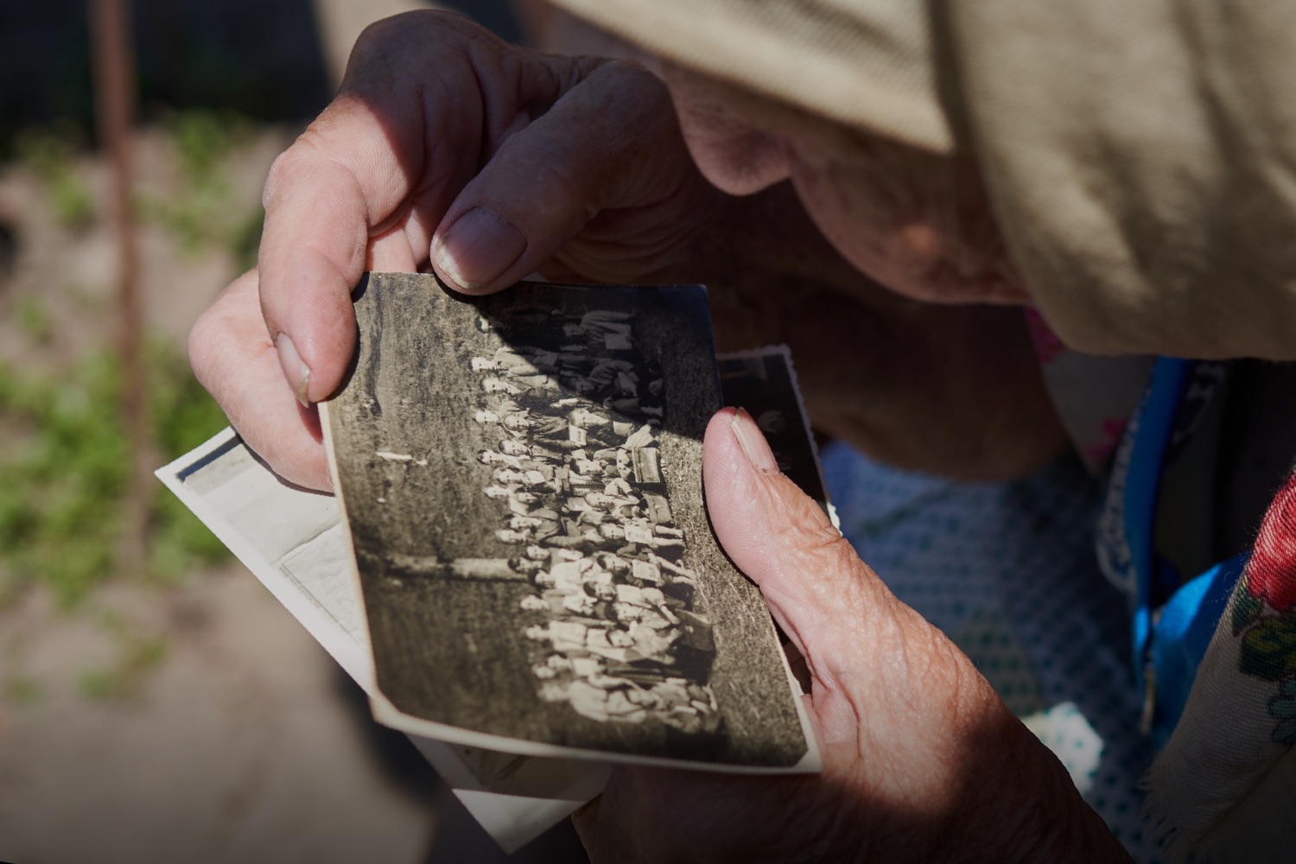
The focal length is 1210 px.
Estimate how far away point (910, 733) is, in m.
0.271
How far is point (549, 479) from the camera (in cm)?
29.1
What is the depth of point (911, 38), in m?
0.202
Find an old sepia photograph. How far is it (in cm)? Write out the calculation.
Location: (552, 530)
Opposite edges: (409, 277), (684, 763)
Size in the image = √((684 − 409)² + (763 − 277)²) = 558 px
Real size ≈ 13.0 cm
Depth = focal length × real size / size in the image = 1210 × 13.0 / 558 = 28.2 cm
